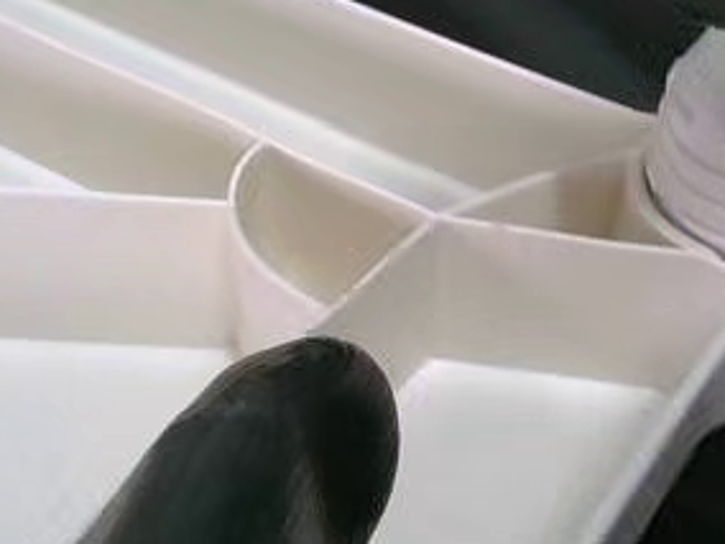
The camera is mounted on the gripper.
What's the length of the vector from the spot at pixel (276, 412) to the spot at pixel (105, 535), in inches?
0.7 in
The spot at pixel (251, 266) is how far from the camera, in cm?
17.7 cm
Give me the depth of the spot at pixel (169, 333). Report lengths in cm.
18.8 cm
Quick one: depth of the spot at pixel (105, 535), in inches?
2.7 in
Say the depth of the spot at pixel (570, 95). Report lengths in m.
0.217 m
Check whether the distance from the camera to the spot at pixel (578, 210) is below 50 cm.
yep
